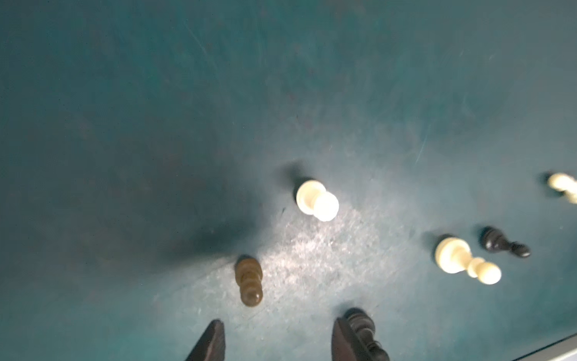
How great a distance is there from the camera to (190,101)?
12.7cm

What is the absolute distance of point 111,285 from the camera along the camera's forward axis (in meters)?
0.128

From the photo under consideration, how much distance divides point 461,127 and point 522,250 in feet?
0.259

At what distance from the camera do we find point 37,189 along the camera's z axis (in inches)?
4.59

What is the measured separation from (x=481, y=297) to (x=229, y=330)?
0.170 m

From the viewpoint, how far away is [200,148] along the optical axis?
0.428ft

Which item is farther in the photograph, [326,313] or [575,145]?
[575,145]

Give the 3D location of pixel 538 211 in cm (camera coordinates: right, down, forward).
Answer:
(16.8, 2.0, 18.1)

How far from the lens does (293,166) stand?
142mm

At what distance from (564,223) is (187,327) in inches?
10.14

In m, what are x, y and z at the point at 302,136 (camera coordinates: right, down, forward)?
(0.007, -0.022, 0.141)

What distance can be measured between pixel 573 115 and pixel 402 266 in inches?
5.70

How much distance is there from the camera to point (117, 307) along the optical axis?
0.130 m

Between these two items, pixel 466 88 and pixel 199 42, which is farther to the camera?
pixel 466 88

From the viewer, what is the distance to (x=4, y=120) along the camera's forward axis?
11.1cm

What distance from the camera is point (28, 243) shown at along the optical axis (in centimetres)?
11.8

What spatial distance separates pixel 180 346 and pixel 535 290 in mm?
243

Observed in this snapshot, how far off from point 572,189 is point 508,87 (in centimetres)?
8.1

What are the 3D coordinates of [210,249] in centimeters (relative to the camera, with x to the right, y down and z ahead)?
(-4.2, 3.5, 13.7)

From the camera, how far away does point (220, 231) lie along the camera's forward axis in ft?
0.449

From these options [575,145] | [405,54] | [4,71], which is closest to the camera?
[4,71]

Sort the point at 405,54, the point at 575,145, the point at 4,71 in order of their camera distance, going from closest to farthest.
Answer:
the point at 4,71, the point at 405,54, the point at 575,145

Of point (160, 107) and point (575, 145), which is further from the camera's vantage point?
point (575, 145)
